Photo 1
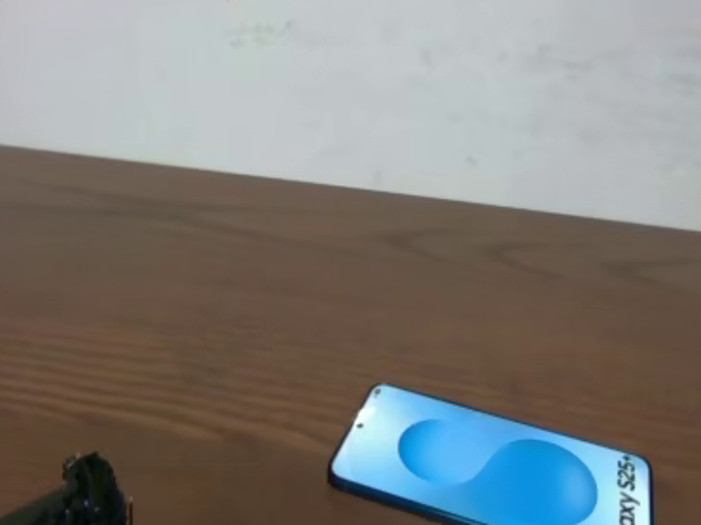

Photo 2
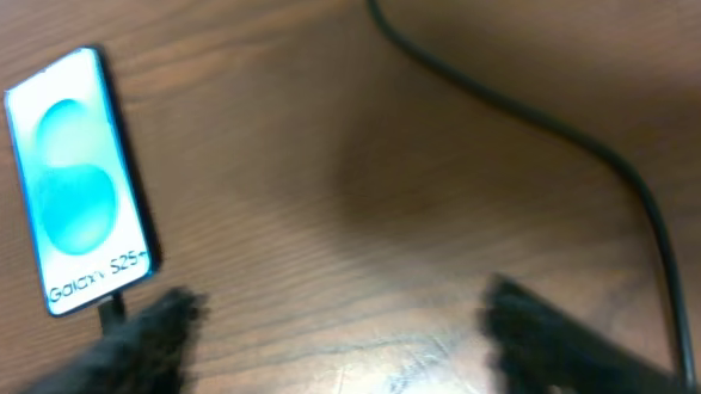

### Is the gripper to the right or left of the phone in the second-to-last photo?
left

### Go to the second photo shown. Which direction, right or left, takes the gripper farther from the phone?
right

